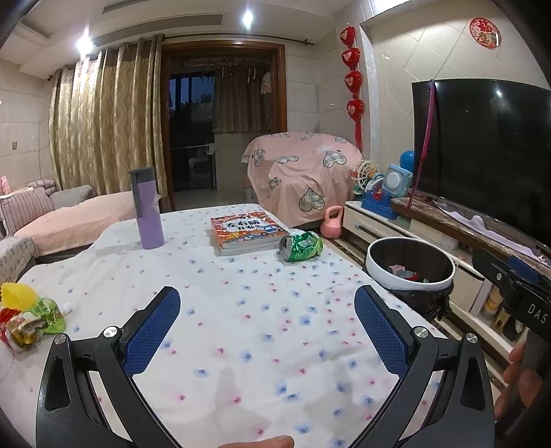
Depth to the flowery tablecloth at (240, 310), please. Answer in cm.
29.1

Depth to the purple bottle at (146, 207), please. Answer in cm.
43.1

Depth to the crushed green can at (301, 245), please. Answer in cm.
44.1

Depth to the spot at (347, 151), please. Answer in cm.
161.2

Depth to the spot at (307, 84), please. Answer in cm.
216.6

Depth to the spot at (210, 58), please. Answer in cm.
219.0

